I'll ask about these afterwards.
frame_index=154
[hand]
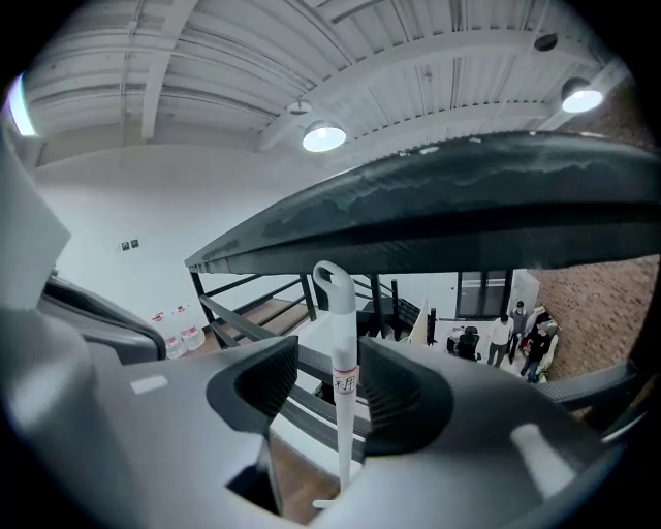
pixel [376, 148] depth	3.81 meters.
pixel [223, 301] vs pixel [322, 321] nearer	Pixel [322, 321].
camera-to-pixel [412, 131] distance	2.49 meters.
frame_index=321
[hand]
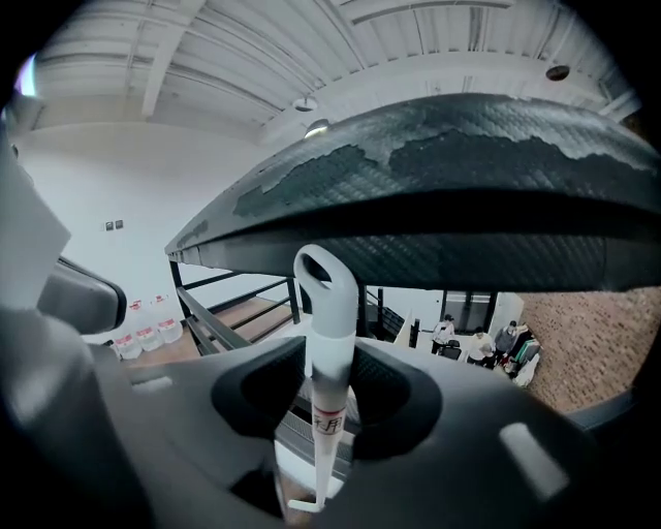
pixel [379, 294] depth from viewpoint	4.12 meters.
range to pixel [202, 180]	1.62 meters.
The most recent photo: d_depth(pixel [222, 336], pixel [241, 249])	0.14 meters.
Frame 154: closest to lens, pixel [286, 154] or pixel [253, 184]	Pixel [253, 184].
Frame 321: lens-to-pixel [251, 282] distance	2.42 meters.
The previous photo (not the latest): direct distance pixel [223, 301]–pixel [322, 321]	1.52 meters.
